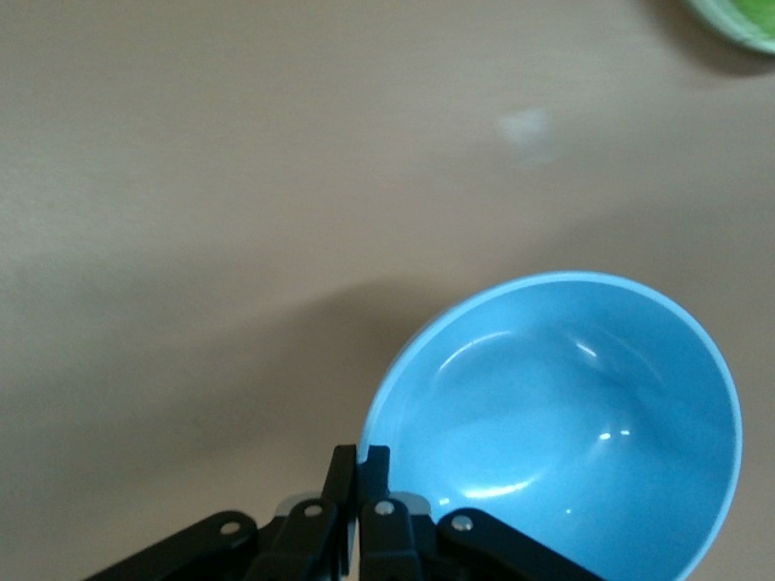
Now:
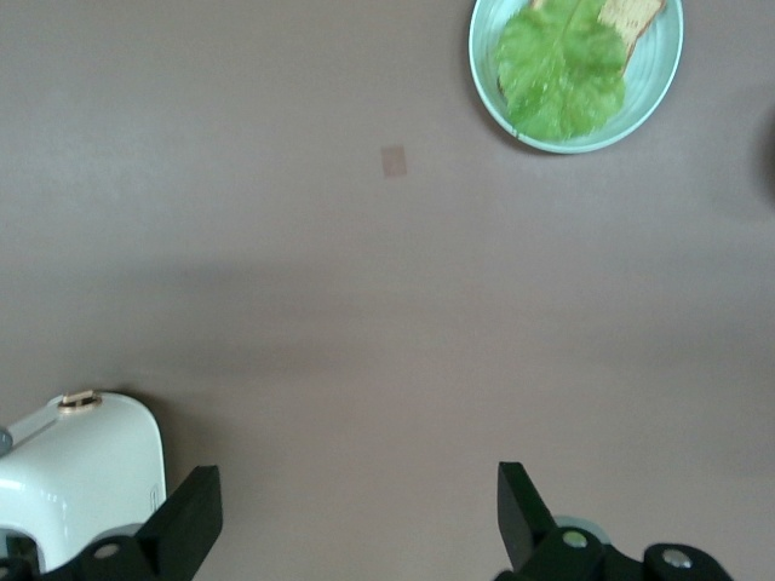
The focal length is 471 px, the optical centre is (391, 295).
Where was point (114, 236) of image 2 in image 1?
[39, 399]
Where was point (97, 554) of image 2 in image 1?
on the gripper
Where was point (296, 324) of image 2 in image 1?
hidden
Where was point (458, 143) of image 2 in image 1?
[634, 86]
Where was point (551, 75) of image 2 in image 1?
out of view
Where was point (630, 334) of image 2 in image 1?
out of view
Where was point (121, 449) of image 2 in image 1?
out of view
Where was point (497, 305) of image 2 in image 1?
[719, 338]
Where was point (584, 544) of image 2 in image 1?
on the gripper
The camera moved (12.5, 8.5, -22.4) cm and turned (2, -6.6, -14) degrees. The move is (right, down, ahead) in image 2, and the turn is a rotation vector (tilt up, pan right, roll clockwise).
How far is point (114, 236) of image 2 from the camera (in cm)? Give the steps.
Same point in image 1: (39, 399)
Lens distortion: small
Corrected for the turn = (39, 399) rotated by (-2, 6.6, 14) degrees = (100, 332)
Disparity in y = 332 - 236 = 96 px
Pixels from centre = 332 - 295 = 37 px
Depth = (focal length × move down - pixels from centre × move ahead) / disparity = (471 × 8.5 - 37 × (-22.4)) / 96 = (4003.5 - (-828.8)) / 96 = 4832.3 / 96 = 50.3 cm
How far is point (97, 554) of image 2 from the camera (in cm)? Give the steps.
Same point in image 1: it moves with the camera, so can't triangulate
Depth ≈ 10.1 cm
